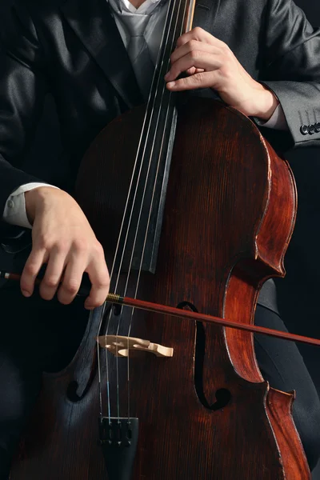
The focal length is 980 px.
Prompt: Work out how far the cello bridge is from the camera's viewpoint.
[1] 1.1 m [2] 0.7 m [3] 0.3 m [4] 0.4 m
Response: 1

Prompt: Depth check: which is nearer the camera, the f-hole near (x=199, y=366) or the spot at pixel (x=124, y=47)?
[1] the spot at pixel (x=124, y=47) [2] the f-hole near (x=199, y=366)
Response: 2

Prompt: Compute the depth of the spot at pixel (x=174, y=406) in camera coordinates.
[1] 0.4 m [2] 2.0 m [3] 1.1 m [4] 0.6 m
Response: 3

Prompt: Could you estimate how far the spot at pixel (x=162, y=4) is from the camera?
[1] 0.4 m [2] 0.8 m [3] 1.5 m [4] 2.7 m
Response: 3

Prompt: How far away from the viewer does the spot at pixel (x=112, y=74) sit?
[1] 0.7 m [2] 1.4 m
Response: 2

